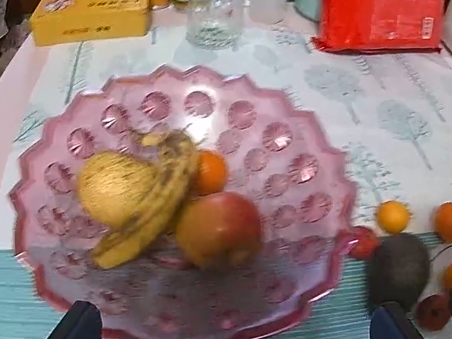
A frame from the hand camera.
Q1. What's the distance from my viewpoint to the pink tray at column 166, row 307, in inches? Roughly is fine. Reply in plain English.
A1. The pink tray at column 166, row 307 is at a depth of 10 in.

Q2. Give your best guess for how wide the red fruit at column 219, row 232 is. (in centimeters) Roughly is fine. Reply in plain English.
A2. The real width of the red fruit at column 219, row 232 is roughly 7 cm.

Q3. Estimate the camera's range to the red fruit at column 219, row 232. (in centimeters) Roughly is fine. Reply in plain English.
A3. Relative to the camera, the red fruit at column 219, row 232 sits at a depth of 26 cm.

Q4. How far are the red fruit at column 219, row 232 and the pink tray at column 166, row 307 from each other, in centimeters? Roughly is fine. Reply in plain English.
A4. The red fruit at column 219, row 232 and the pink tray at column 166, row 307 are 7 cm apart.

